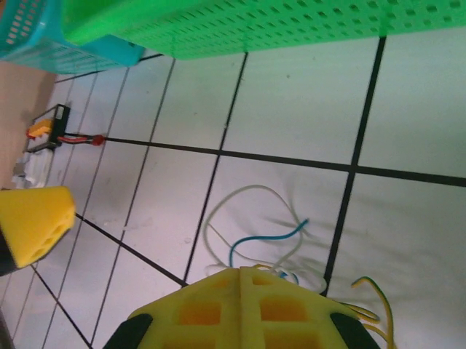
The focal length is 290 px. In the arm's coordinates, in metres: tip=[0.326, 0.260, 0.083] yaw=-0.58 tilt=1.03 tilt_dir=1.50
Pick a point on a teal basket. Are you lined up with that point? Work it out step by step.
Teal basket: pixel (33, 41)
Going straight down, the gripper lands at: (327, 284)
Offset right in the picture ≈ -0.192 m
Offset up in the picture ≈ 0.203 m
Picture right, in the arm's axes = (cos(yaw), sin(yaw)) = (cos(-0.58), sin(-0.58)) = (0.836, -0.548)
Picture up, in the arm's axes = (-sin(yaw), cos(yaw)) = (0.548, 0.836)
Move = offset right × picture right + offset up × picture up = -0.192 × (0.836, -0.548) + 0.203 × (0.548, 0.836) = (-0.049, 0.275) m
Target = tip + move = (0.326, 0.260) + (-0.049, 0.275) = (0.277, 0.535) m
Distance to move = √((-0.049)² + 0.275²) = 0.279 m
Lined up (within 0.02 m)? 0.279 ≥ 0.02, so no
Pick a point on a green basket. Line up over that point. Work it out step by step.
Green basket: pixel (178, 28)
Going straight down, the gripper lands at: (327, 284)
Offset right in the picture ≈ -0.057 m
Offset up in the picture ≈ 0.165 m
Picture right, in the arm's axes = (cos(yaw), sin(yaw)) = (cos(-0.58), sin(-0.58)) = (0.836, -0.548)
Picture up, in the arm's axes = (-sin(yaw), cos(yaw)) = (0.548, 0.836)
Move = offset right × picture right + offset up × picture up = -0.057 × (0.836, -0.548) + 0.165 × (0.548, 0.836) = (0.043, 0.169) m
Target = tip + move = (0.326, 0.260) + (0.043, 0.169) = (0.369, 0.429) m
Distance to move = √(0.043² + 0.169²) = 0.174 m
Lined up to begin with (within 0.02 m)? 0.174 ≥ 0.02, so no
